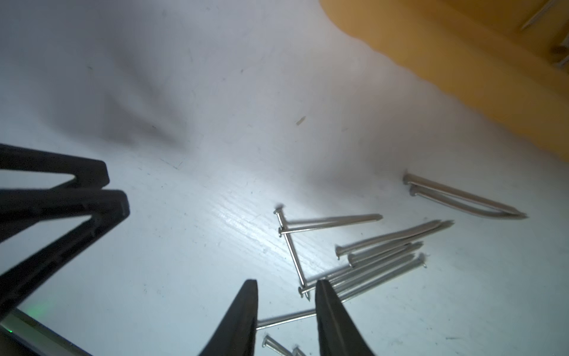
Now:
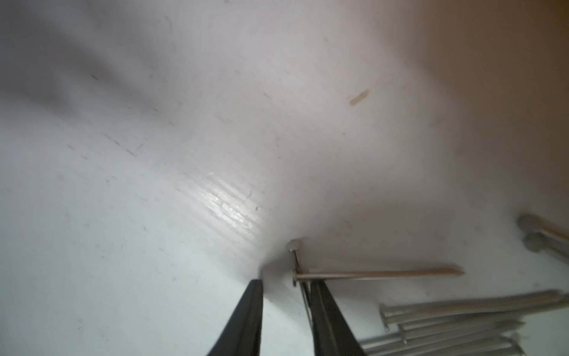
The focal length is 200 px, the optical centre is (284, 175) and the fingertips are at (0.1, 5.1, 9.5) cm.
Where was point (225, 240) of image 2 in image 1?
[234, 215]
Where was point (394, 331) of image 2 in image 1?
[346, 264]
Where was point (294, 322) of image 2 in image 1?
[283, 261]
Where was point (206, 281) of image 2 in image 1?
[226, 243]
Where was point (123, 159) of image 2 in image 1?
[171, 172]
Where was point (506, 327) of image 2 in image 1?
[412, 248]
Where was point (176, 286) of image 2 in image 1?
[206, 249]
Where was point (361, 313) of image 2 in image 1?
[323, 252]
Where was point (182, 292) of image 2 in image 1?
[211, 253]
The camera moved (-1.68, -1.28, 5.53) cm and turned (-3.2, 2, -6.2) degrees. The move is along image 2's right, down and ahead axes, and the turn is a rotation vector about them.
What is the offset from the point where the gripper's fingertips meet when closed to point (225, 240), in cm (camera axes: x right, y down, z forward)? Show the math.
In image 1: (234, 215)
Lens distortion: small
With the camera's turn undone = (234, 215) rotated by (3.2, -2, 6.2) degrees = (224, 198)
Disparity in y = 198 - 240 = -42 px
Pixels from centre = 198 - 175 = 23 px
Depth = (focal length * move down - pixels from centre * move ahead) / disparity = (200 * (-1.28) - 23 * 5.53) / (-42) = (-256 - 127.19) / (-42) = -383.19 / (-42) = 9.1 cm
Right of the camera ~ -2.7 cm
Down from the camera ~ 2.7 cm
From the fingertips = (right, down, depth) - fingertips = (-2.7, 2.7, 9.1) - (0.1, 5.1, 9.5) = (-2.8, -2.4, -0.4) cm
Between the fingers? no
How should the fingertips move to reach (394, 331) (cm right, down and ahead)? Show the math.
In image 1: (346, 264)
Lens distortion: small
With the camera's turn undone = (346, 264) rotated by (3.2, -2, 6.2) degrees = (328, 256)
Disparity in y = 256 - 331 = -75 px
Pixels from centre = 256 - 175 = 81 px
Depth = (focal length * move down - pixels from centre * move ahead) / disparity = (200 * (-1.28) - 81 * 5.53) / (-75) = (-256 - 447.93) / (-75) = -703.93 / (-75) = 9.4 cm
Right of the camera ~ 5.2 cm
Down from the camera ~ 6.8 cm
From the fingertips = (right, down, depth) - fingertips = (5.2, 6.8, 9.4) - (0.1, 5.1, 9.5) = (5.1, 1.7, -0.1) cm
Between the fingers? no
